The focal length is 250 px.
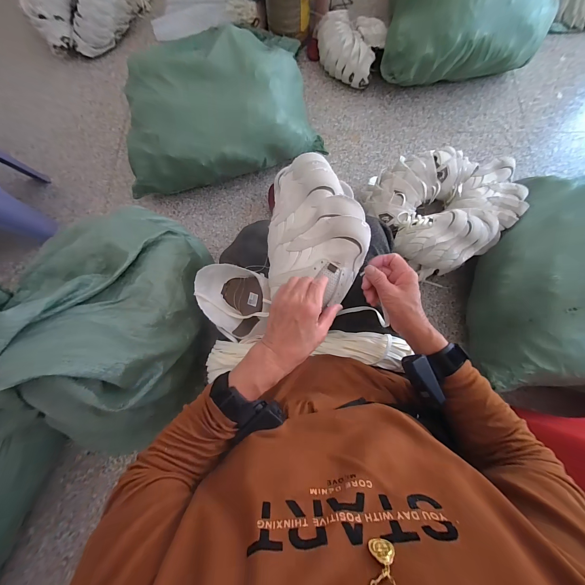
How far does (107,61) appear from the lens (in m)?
1.19

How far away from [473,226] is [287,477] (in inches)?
29.58

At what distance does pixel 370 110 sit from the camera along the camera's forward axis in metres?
1.12

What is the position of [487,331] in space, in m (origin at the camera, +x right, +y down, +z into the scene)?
(0.558, 0.110, 0.714)

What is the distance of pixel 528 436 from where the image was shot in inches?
12.11

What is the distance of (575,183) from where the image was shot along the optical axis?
28.25 inches

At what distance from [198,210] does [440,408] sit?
1.04 metres

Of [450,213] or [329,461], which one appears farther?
[450,213]

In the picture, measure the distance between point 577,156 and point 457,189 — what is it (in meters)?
0.74

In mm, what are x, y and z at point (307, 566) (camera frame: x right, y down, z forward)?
(11, 200, 183)

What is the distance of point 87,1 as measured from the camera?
1.09 metres

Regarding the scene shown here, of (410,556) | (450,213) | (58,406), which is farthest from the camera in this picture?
(450,213)

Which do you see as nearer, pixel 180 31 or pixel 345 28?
pixel 345 28

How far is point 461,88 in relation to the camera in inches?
43.70

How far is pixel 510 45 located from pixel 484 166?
586 mm

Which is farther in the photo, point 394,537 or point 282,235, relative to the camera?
point 282,235

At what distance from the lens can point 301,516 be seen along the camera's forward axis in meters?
0.22

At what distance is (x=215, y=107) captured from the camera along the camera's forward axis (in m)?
0.78

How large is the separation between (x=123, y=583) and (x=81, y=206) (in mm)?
1285

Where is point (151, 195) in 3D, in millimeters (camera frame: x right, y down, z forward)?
(-605, -418, 1073)

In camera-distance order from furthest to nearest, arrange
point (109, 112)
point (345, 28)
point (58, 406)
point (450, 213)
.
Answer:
point (109, 112), point (345, 28), point (450, 213), point (58, 406)

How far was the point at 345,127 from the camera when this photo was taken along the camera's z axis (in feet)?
3.62

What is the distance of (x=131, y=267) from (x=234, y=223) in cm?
53.7
